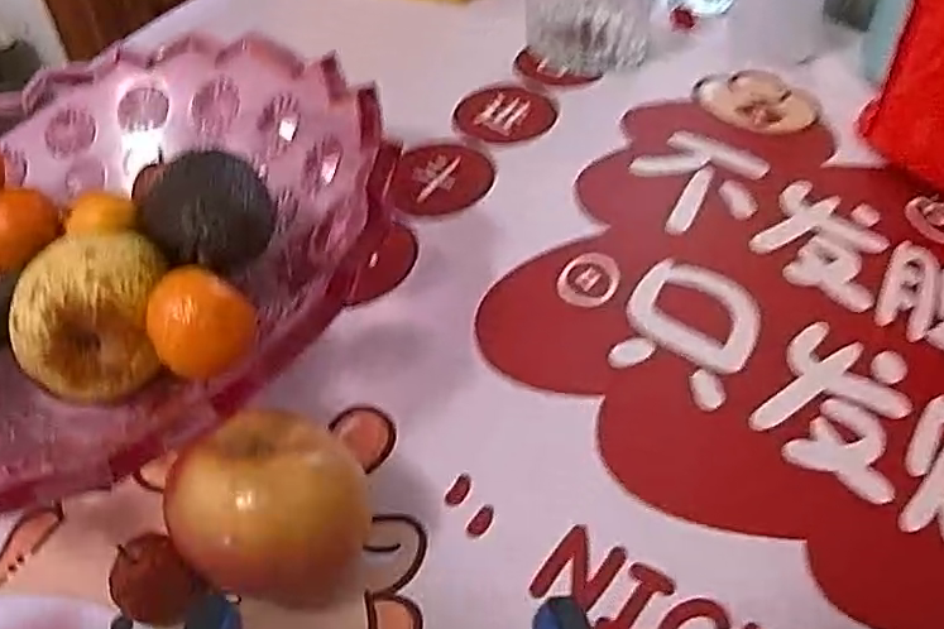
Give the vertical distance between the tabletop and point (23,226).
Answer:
45 mm
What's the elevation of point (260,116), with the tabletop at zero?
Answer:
44 mm
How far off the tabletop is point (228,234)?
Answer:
58 mm
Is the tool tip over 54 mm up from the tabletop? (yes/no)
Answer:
yes
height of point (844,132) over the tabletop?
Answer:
0 mm
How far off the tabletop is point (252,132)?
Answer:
38 mm
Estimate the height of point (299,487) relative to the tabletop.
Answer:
55 mm
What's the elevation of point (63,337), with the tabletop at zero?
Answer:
53 mm
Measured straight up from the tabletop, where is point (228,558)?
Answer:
44 mm
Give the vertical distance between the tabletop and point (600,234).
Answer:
0 mm
